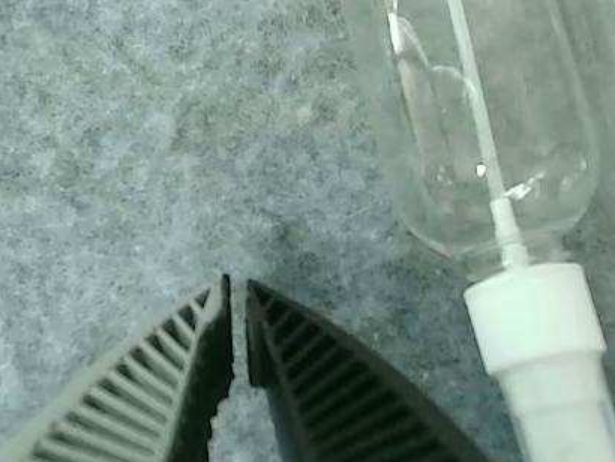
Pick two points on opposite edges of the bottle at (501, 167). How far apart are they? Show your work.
Real size ≈ 4.6 cm
Edges: (395, 197), (596, 142)
Size in pixels = √((596 - 395)² + (197 - 142)²) = 208 px
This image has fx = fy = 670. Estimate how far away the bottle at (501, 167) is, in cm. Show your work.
Distance from the camera = focal length × real size / size in pixels = 670 × 4.6 / 208 = 14.8 cm
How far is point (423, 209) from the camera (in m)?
0.16
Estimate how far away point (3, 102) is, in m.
0.17
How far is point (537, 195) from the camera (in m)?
0.15
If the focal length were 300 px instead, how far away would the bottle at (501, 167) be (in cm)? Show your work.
Distance from the camera = focal length × real size / size in pixels = 300 × 4.6 / 208 = 6.6 cm
